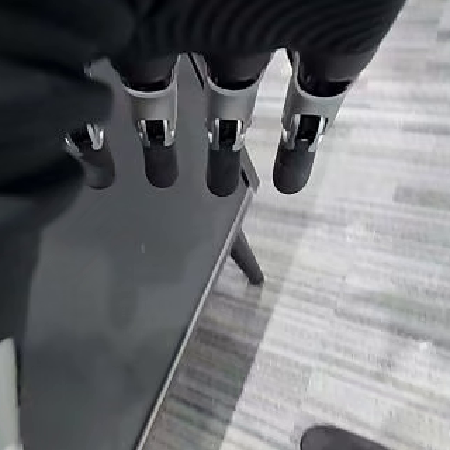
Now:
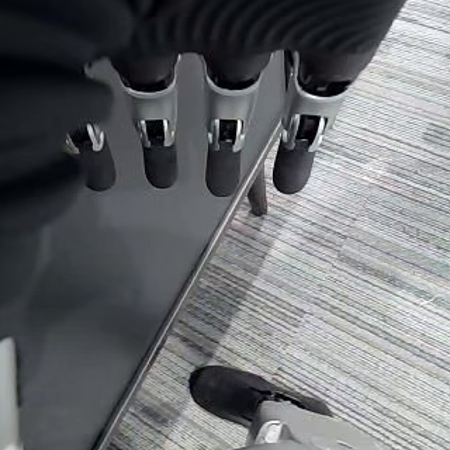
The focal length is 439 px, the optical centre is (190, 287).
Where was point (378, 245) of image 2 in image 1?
[371, 297]
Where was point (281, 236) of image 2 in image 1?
[281, 301]
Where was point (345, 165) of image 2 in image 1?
[327, 231]
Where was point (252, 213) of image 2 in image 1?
[250, 283]
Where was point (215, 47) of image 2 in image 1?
on the gripper
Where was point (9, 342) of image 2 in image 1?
on the gripper
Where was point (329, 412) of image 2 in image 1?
out of view
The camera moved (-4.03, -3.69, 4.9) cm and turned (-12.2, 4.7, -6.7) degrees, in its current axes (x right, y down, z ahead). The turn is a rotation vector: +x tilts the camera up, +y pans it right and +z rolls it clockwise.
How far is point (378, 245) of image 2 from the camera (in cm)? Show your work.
In image 1: (371, 297)
Lens distortion: small
With the camera's turn undone = (371, 297) rotated by (12.2, -4.7, 6.7) degrees = (335, 223)
Shift in x = 335 − 378 = -43 px
Pixels from centre = 335 − 190 = 145 px
Depth = (focal length × move right − pixels from centre × move ahead) ÷ shift = (439 × (-4.03) − 145 × 4.9) ÷ (-43) = (-1769.17 − 710.5) ÷ (-43) = -2479.67 ÷ (-43) = 57.7 cm
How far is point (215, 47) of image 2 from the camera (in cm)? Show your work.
In image 1: it moves with the camera, so can't triangulate
Depth ≈ 7.6 cm
